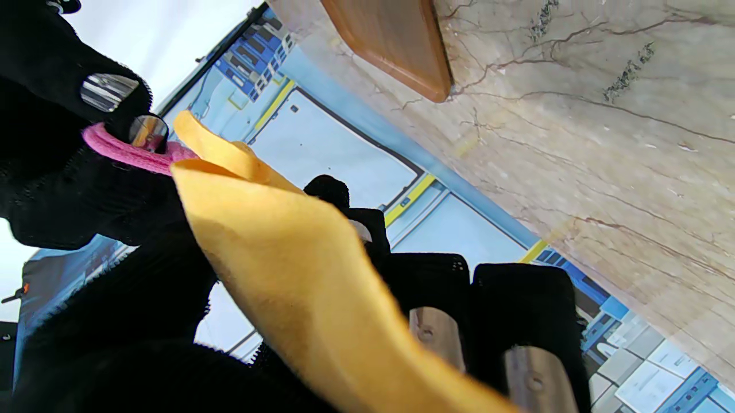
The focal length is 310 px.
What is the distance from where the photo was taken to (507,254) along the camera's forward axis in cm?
47.0

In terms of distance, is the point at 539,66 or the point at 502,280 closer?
the point at 502,280

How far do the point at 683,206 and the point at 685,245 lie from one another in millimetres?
45

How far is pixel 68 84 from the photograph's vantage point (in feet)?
0.332

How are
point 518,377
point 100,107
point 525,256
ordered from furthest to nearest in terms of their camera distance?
point 525,256 → point 100,107 → point 518,377

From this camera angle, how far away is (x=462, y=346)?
7.4 centimetres

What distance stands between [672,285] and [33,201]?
42.8 cm

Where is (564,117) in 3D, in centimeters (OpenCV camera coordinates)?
(14.8, -7.2, 22.5)

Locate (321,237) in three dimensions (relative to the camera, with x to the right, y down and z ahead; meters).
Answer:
(-0.010, 0.005, 0.081)

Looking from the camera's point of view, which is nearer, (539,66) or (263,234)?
(263,234)

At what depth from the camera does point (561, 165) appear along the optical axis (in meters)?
0.272

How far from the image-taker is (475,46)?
0.245 meters

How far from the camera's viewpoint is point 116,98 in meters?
0.105

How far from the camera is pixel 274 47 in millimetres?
921

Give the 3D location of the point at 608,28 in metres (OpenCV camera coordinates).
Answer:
(0.122, -0.092, 0.151)

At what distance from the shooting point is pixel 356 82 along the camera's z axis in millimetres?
636

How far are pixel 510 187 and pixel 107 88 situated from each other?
1.336ft

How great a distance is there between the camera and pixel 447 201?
0.545 meters

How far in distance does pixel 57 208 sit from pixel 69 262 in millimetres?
1149

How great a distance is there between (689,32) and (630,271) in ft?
0.869

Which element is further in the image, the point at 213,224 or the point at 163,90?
the point at 163,90

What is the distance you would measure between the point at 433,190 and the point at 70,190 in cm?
50.9

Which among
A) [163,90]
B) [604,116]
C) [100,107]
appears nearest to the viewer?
[100,107]
